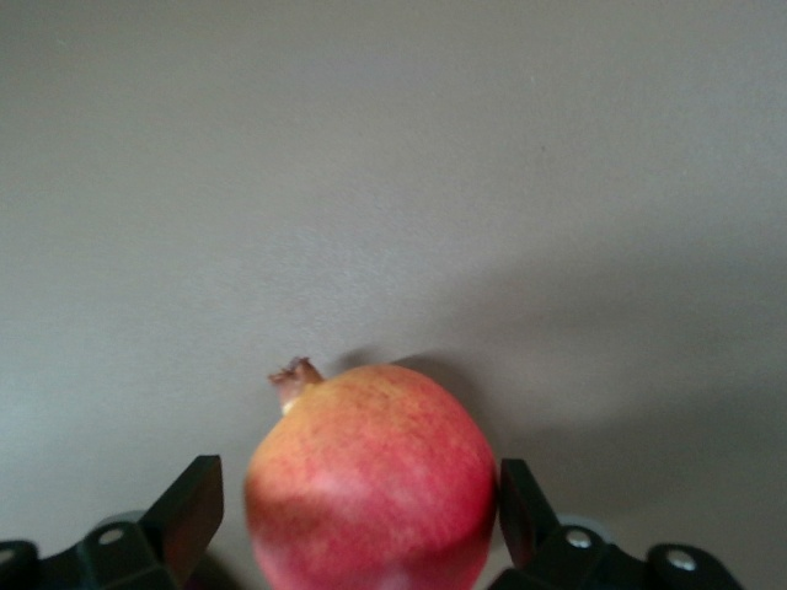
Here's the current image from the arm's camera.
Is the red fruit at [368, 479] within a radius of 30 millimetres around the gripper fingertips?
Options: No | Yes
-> No
